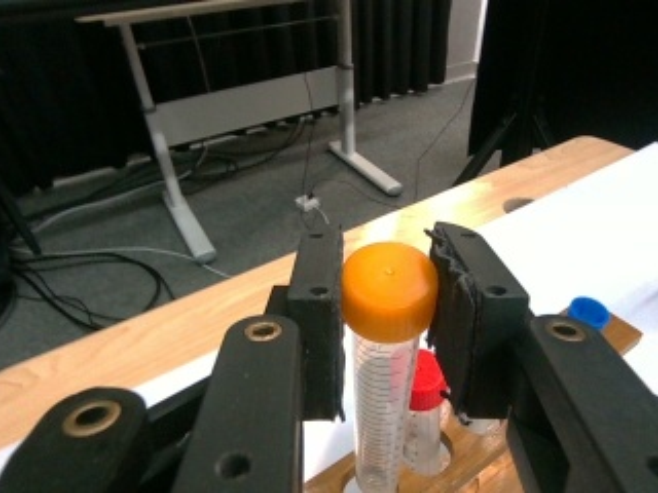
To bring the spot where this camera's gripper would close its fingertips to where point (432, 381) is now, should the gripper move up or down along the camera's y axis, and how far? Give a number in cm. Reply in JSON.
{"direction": "down", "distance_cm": 4.0}

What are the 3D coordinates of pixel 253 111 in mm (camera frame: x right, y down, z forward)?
(-277, -500, 1671)

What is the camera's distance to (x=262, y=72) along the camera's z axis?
1987mm

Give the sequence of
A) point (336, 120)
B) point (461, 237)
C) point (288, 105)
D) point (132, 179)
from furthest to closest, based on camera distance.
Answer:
point (336, 120)
point (132, 179)
point (288, 105)
point (461, 237)

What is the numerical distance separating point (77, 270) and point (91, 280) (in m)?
0.088

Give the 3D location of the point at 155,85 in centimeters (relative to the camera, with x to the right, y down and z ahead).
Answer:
(-66.9, -62.4, 174.7)

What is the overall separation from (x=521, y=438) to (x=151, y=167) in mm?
2093

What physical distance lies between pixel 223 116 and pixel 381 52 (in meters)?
1.066

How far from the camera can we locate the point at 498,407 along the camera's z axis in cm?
7.8

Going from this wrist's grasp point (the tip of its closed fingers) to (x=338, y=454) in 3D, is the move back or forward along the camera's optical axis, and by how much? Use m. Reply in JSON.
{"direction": "forward", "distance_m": 0.158}

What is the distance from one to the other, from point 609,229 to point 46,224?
1807mm

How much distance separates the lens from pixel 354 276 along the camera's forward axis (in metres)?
0.088

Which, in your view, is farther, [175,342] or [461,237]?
[175,342]

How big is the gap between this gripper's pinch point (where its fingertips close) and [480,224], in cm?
41.3

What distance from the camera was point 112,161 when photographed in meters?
1.959

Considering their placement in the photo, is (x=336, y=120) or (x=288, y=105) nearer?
(x=288, y=105)

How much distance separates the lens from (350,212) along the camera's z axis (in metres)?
1.631

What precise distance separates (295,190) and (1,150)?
3.606 feet

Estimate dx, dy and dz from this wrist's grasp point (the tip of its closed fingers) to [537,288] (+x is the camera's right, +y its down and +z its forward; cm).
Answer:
(16.7, 2.9, 26.5)

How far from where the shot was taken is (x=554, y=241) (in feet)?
1.413

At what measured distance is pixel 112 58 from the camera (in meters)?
1.766

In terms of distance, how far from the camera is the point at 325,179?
183.3 centimetres

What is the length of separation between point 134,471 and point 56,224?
1.888 m

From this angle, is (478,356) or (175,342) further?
(175,342)

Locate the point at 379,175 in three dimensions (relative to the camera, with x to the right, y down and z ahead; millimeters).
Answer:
(199, -277, 1742)

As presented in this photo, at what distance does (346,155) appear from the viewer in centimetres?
190.0

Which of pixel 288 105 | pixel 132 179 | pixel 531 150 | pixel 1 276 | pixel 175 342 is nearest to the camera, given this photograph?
pixel 175 342
